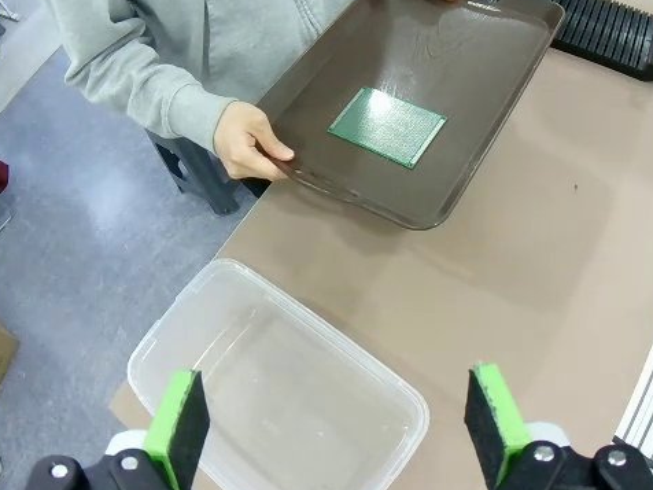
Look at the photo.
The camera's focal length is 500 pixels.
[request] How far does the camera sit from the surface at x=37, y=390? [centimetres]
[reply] roughly 168 centimetres
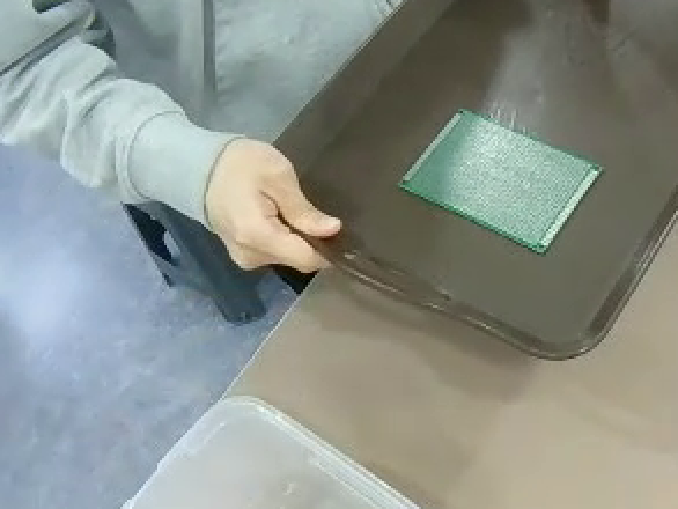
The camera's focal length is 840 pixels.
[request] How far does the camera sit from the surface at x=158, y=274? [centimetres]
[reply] roughly 203 centimetres
